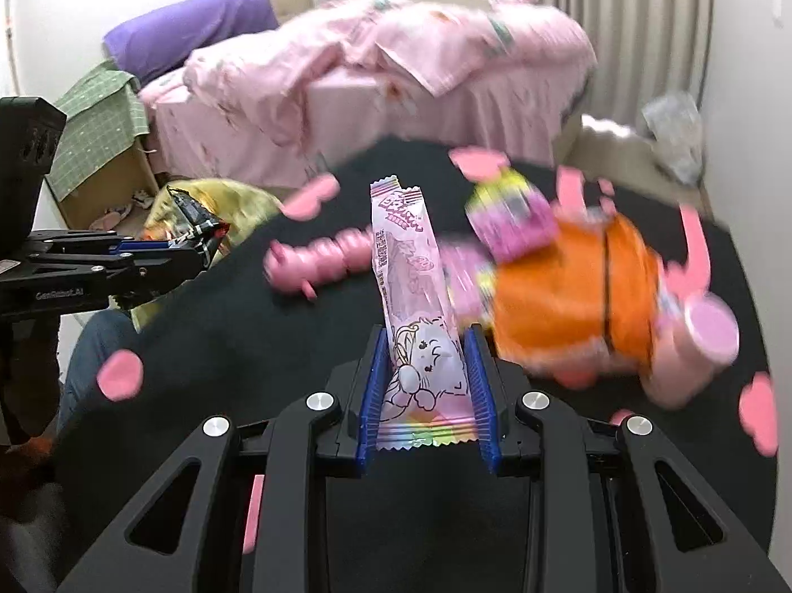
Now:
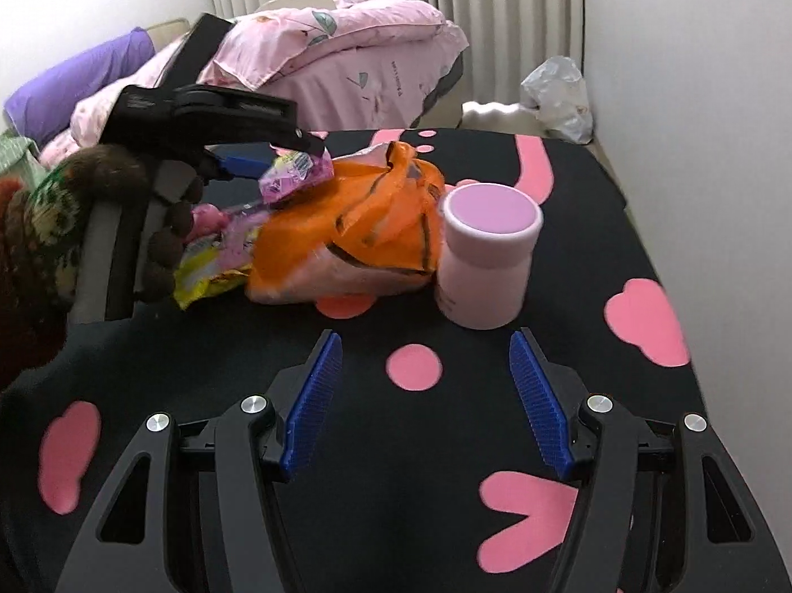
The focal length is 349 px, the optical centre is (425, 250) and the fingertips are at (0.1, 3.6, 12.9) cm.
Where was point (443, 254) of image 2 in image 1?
[661, 347]
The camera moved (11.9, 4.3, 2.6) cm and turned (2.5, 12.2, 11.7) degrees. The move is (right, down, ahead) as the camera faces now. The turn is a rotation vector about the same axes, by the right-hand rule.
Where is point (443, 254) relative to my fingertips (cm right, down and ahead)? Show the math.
In image 1: (661, 347)
Lens distortion: too large to triangulate
Depth ≈ 17.9 cm
Right of the camera = (x − centre x) × depth / focal length = (443 − 425) × 17.9 / 349 = 0.9 cm
Down from the camera = (y − centre y) × depth / focal length = (254 − 250) × 17.9 / 349 = 0.2 cm
From the fingertips = (right, down, depth) − fingertips = (0.9, 0.2, 17.9) − (0.1, 3.6, 12.9) = (0.8, -3.4, 5.0) cm
Between the fingers? no
